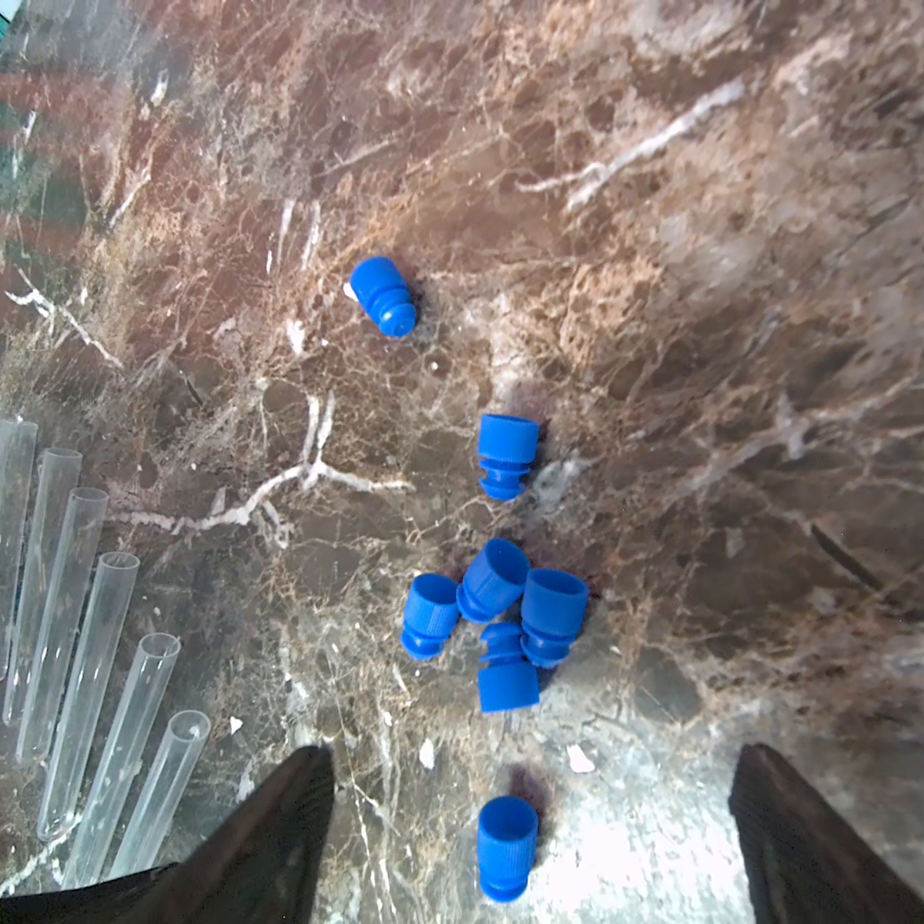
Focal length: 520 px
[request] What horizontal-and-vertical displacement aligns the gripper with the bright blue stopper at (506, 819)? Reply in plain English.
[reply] Along its own axes, the gripper should go toward the bright blue stopper at (506, 819) by 0.6 cm to the left and 4.7 cm down.
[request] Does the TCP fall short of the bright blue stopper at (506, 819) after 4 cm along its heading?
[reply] no
